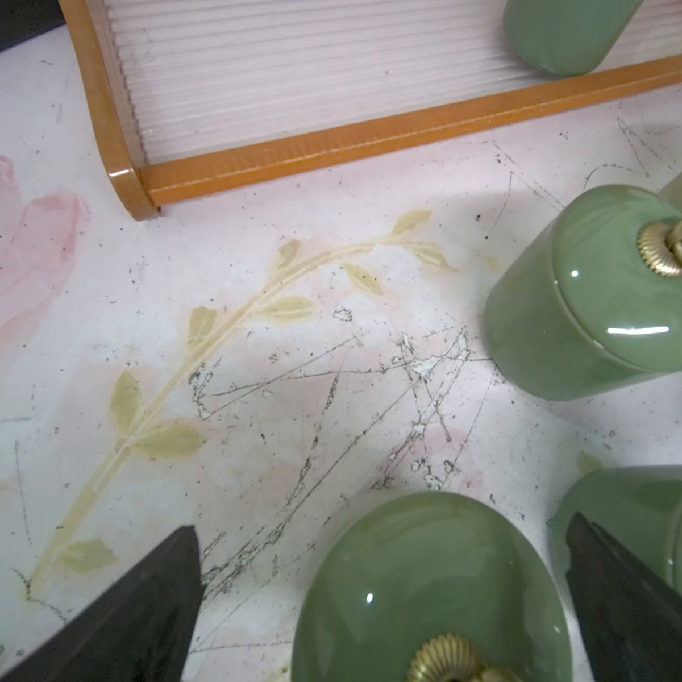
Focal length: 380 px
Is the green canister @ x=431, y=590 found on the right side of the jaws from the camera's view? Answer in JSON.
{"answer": true}
